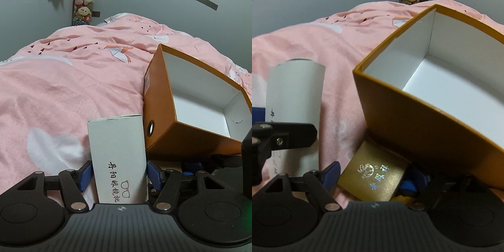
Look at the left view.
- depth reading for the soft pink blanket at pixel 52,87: 17.4 cm.
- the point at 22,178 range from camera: 8.6 cm.
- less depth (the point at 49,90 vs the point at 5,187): The point at 5,187.
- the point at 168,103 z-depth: 18.7 cm.
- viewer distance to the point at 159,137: 19.3 cm.
